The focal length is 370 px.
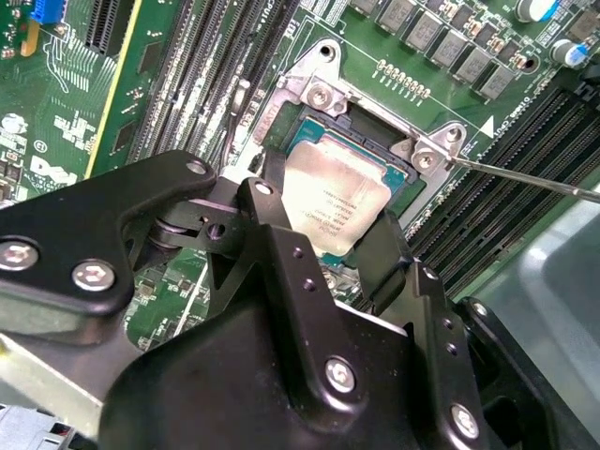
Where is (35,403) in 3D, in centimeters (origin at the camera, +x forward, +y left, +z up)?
(6.1, 4.3, -3.0)

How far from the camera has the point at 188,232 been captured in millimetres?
105

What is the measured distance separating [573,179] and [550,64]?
0.047 m

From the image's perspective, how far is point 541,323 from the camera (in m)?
0.145

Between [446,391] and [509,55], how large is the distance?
0.365 feet

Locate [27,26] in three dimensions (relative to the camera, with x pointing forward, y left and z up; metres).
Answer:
(0.116, 0.085, 0.062)

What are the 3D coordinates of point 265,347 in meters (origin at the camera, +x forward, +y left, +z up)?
(0.068, 0.006, -0.023)

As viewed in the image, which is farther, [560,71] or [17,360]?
[560,71]

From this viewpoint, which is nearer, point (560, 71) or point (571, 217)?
point (560, 71)

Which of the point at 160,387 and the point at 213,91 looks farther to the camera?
the point at 213,91

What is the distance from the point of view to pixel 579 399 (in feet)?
0.397

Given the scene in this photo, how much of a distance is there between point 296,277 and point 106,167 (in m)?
0.090

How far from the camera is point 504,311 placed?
161mm

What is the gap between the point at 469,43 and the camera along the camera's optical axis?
119 millimetres

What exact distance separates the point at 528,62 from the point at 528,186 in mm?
47

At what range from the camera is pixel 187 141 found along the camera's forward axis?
14.3 centimetres

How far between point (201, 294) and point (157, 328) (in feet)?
0.127

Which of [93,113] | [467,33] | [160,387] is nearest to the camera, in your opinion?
[160,387]

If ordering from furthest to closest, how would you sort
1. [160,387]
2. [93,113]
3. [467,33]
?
[93,113] → [467,33] → [160,387]

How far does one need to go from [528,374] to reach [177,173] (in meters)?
0.104

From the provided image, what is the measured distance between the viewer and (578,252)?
0.148m

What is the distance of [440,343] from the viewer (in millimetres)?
84

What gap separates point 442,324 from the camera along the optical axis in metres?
0.092
